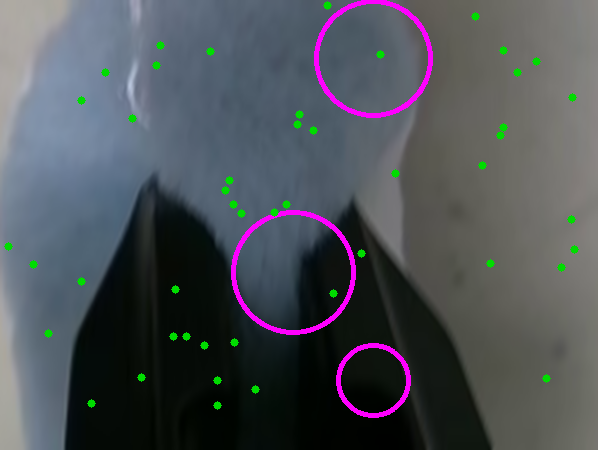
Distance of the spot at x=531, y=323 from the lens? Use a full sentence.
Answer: The spot at x=531, y=323 appears at a camera distance of 20.0 cm.
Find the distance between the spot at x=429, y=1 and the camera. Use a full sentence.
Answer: The camera sees the spot at x=429, y=1 at a depth of 17.4 cm.
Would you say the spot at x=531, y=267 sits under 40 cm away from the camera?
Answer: Yes
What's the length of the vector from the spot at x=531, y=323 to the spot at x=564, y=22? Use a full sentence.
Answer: A straight line from the spot at x=531, y=323 to the spot at x=564, y=22 would be 6.3 cm long.
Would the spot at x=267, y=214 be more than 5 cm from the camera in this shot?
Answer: Yes
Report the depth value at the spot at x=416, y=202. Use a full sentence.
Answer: From the look of it, the spot at x=416, y=202 is 18.7 cm from the camera.
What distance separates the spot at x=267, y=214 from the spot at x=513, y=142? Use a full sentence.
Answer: Going straight from the spot at x=267, y=214 to the spot at x=513, y=142 covers 8.6 cm.
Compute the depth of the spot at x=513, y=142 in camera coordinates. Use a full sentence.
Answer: The photo places the spot at x=513, y=142 at a depth of 18.6 cm.
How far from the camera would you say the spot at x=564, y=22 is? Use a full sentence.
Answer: In camera coordinates, the spot at x=564, y=22 has a depth of 18.0 cm.
